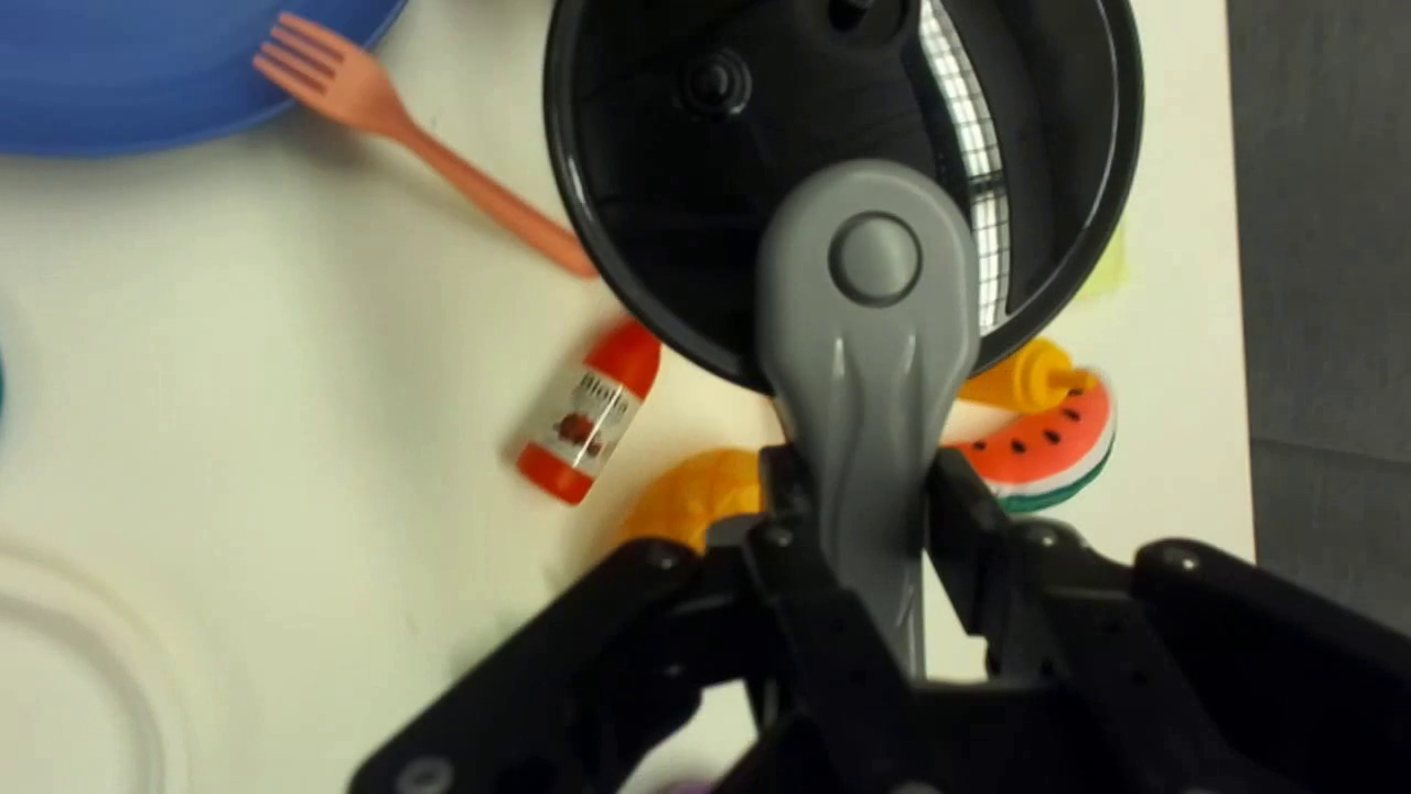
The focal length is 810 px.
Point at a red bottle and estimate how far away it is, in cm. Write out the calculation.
Pixel: (592, 407)
Edges: (570, 393), (626, 428)
Size in the image = √((626 - 570)² + (428 - 393)²) = 66 px
Physical size ≈ 2.8 cm
Distance = focal length · physical size / size in the image = 810 · 2.8 / 66 = 34.4 cm
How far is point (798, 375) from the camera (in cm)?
15.3
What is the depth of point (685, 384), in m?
0.388
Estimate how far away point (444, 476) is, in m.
0.342
